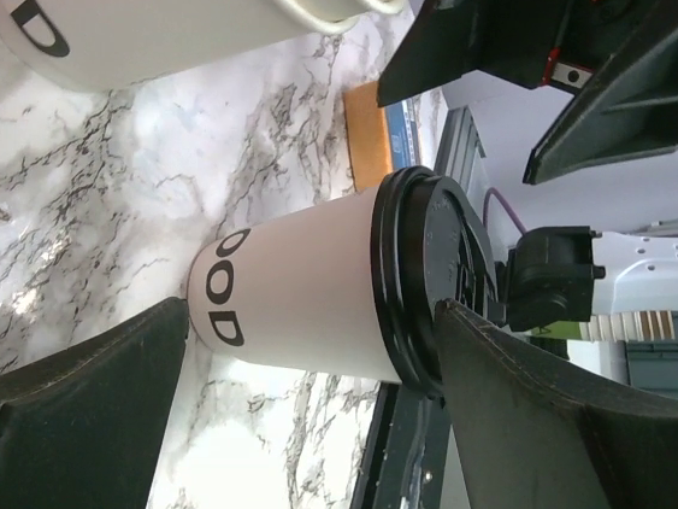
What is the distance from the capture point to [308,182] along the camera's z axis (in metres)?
0.318

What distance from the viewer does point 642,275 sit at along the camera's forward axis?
0.397 meters

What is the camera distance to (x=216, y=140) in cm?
24.5

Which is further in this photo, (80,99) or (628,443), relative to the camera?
(80,99)

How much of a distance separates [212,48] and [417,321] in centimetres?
10.9

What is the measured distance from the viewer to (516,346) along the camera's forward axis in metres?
0.102

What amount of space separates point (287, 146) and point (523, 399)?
0.803ft

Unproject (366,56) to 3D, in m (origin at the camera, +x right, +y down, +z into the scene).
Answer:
(0.025, -0.178, 0.420)

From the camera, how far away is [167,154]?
0.218m

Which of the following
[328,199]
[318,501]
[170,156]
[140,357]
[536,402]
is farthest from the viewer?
[328,199]

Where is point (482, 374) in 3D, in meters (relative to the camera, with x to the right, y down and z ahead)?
(0.032, 0.027, 0.106)

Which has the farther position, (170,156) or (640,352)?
(640,352)

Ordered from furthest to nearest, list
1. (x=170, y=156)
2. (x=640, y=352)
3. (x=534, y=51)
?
(x=640, y=352) > (x=534, y=51) > (x=170, y=156)

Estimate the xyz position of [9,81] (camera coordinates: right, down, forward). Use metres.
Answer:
(-0.116, -0.060, 0.160)

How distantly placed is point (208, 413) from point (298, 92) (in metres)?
0.211

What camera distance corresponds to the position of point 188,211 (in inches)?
8.85

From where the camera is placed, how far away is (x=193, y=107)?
234mm

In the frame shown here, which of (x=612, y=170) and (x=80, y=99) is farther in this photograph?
(x=612, y=170)

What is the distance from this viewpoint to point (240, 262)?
0.201 meters

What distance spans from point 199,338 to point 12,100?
122mm

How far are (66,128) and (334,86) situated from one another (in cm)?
22.7

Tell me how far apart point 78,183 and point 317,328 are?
0.352 feet

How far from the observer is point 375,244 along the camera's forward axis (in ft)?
0.517
